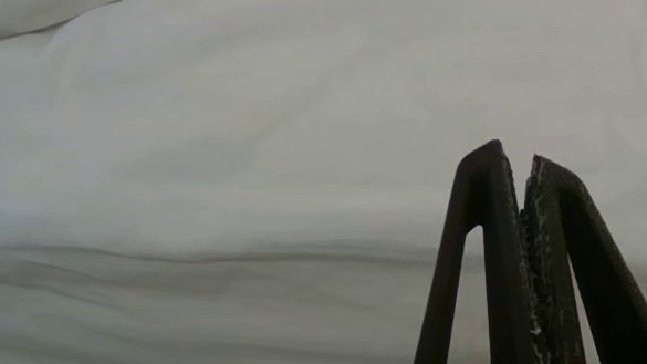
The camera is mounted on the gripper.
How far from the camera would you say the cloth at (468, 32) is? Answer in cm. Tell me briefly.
It's roughly 31.2 cm from the lens.
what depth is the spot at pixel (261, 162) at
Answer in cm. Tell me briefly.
The camera is 30.2 cm from the spot at pixel (261, 162).
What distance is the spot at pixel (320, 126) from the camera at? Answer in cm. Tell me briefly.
Its depth is about 30.2 cm.
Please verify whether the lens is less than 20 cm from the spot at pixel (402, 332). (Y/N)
N
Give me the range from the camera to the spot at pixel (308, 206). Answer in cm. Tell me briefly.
Close to 29.3 cm.
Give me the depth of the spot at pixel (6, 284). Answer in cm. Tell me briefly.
About 34.7 cm from the camera.
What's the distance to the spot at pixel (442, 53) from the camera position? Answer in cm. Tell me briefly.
About 30.8 cm.
